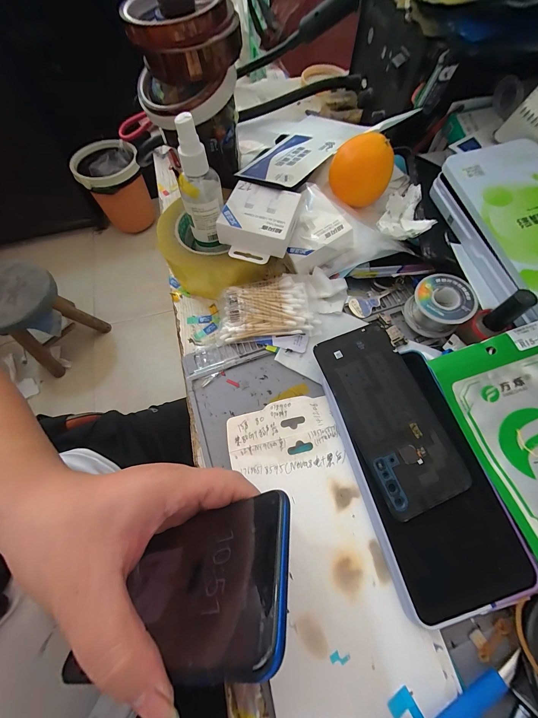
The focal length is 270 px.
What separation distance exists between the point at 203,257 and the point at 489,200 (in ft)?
0.910

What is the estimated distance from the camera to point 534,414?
22.3cm

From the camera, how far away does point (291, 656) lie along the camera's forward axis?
17.9cm

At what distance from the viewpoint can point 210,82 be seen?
0.810 feet

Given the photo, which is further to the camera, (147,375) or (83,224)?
(83,224)

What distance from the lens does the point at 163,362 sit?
43.01 inches

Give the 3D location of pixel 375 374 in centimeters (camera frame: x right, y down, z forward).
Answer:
(9.6, 1.4, 24.6)

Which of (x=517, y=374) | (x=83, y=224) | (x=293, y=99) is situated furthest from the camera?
(x=83, y=224)

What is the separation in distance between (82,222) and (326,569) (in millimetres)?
1688

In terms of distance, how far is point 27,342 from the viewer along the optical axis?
35.62 inches

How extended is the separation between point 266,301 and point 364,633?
27.3 cm

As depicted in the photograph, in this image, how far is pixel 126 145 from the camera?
3.709ft

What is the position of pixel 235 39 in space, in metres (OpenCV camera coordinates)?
(-0.030, -0.284, 0.243)

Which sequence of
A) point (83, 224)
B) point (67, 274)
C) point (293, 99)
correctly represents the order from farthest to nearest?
point (83, 224) → point (67, 274) → point (293, 99)

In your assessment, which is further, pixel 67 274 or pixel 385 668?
pixel 67 274

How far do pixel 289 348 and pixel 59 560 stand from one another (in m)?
0.216

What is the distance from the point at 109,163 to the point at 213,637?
61.65 inches

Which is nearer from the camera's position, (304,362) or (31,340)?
(304,362)

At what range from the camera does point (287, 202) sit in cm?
27.1

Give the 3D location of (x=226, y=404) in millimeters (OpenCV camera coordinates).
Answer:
(-40, 42, 258)

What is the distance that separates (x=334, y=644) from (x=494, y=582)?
0.389 ft

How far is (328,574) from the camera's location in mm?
197

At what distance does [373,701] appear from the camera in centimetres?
17.4
